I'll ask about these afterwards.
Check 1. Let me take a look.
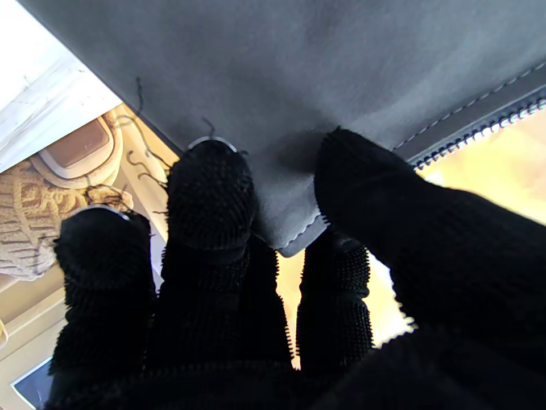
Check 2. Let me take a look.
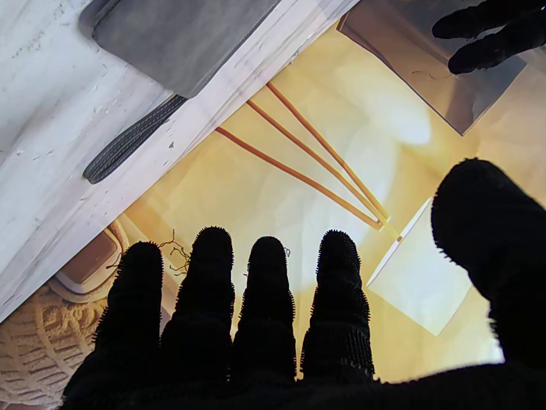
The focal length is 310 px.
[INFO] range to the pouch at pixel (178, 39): 21.9 centimeters.
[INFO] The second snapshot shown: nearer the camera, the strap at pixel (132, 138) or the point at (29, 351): The strap at pixel (132, 138).
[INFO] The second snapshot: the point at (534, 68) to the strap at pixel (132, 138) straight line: 103.9 centimeters.
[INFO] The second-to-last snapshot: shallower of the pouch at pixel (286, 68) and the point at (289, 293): The pouch at pixel (286, 68).
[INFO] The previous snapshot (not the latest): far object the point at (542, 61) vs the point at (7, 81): The point at (7, 81).
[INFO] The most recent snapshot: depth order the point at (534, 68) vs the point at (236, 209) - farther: The point at (534, 68).
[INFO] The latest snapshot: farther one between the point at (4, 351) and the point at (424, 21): The point at (424, 21).
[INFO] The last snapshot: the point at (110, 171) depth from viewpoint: 30.8 centimeters.
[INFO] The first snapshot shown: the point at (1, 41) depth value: 18.1 centimeters.
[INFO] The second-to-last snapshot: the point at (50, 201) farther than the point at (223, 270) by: 35.1 centimeters.
